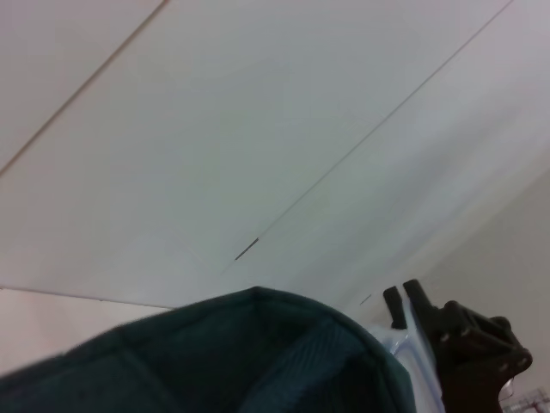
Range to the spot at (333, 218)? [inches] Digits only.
32.4

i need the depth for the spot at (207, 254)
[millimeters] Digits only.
654

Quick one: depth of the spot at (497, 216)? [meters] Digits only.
1.717

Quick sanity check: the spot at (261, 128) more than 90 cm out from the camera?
No.

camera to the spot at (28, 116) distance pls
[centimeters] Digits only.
35.2

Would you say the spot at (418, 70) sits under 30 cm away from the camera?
No.

